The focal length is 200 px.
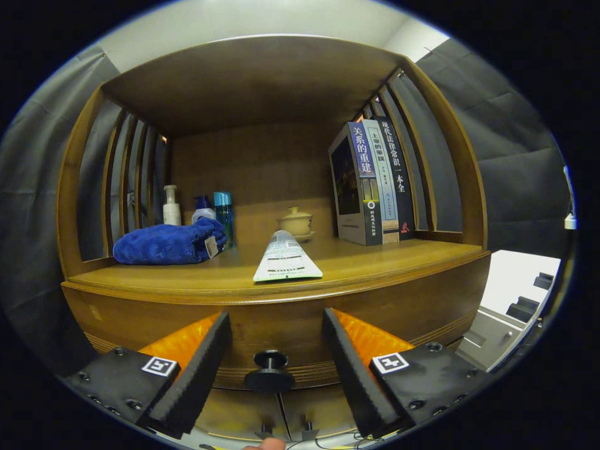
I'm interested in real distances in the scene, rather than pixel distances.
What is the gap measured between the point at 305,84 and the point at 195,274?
17.40 inches

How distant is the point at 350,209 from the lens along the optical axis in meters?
0.380

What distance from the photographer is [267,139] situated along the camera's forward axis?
501 millimetres

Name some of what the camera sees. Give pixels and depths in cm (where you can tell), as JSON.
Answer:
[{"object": "tabletop", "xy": [410, 255], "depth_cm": 21.1}, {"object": "drawer knob", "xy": [270, 370]}, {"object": "blue towel", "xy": [166, 244], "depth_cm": 25.1}, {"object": "white tube", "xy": [287, 257]}]

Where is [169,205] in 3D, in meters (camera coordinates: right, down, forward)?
(-0.318, -0.060, 0.431)

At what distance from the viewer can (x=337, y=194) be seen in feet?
1.477

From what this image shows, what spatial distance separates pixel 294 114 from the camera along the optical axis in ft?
1.528

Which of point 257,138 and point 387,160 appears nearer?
point 387,160

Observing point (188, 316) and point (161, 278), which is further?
point (161, 278)

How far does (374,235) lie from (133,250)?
0.391 metres

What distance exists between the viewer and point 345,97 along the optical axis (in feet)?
1.268

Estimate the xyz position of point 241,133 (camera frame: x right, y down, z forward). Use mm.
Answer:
(-152, -290, 492)

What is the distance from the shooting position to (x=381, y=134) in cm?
31.7

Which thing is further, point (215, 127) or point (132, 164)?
point (215, 127)

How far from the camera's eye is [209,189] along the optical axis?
492 mm

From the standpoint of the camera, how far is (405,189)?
1.075 ft

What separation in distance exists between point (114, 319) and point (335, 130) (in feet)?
2.112

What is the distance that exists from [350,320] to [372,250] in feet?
0.548
